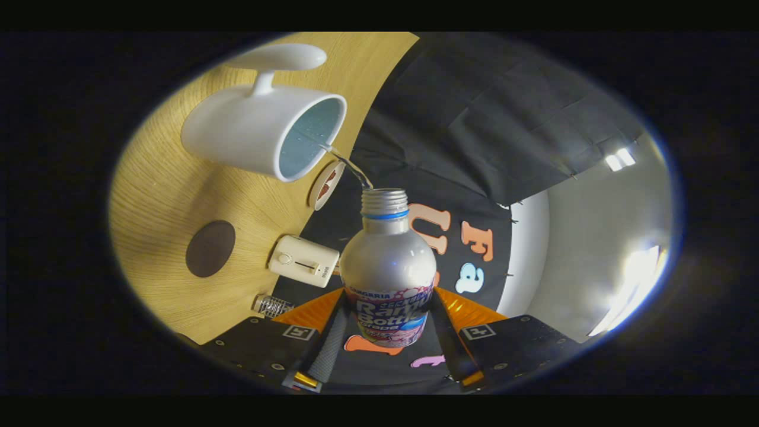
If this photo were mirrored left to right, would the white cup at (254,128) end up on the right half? yes
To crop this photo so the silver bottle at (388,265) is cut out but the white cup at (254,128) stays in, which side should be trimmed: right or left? right
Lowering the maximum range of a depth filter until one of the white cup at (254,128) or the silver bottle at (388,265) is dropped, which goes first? the silver bottle
